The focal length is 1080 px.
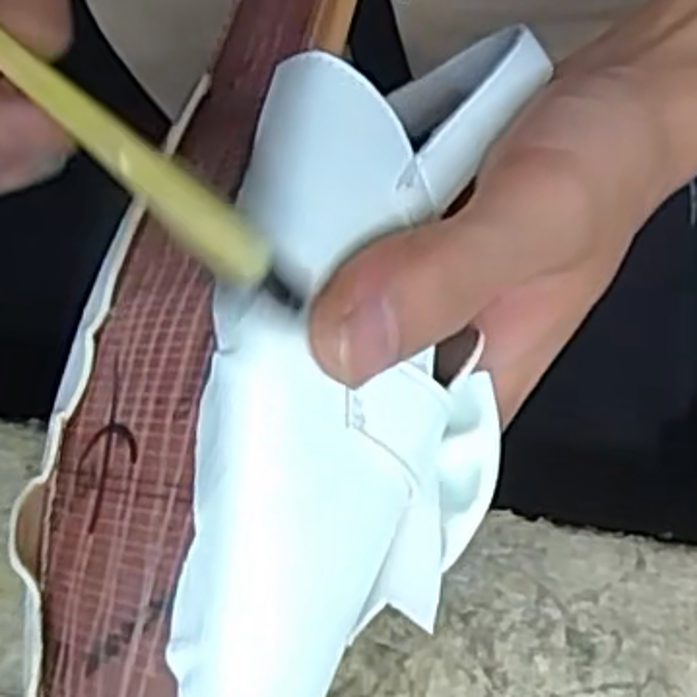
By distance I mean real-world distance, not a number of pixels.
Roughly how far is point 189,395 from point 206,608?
0.136ft

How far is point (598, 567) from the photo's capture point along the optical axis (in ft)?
1.139

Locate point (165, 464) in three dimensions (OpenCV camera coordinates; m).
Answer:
(-0.035, 0.022, 0.212)

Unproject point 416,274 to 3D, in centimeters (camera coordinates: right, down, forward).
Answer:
(1.3, -1.4, 20.6)

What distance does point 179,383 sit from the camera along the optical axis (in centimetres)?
21.5

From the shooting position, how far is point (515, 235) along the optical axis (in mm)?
216

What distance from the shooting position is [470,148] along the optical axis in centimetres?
24.4

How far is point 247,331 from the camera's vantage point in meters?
0.200

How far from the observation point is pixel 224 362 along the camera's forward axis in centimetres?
20.0

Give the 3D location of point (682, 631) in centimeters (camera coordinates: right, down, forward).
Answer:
(10.3, 8.6, 34.3)

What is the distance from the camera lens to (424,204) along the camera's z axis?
233mm

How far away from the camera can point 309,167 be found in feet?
0.704

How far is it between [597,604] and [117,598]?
18.0cm

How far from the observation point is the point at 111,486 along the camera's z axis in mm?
226
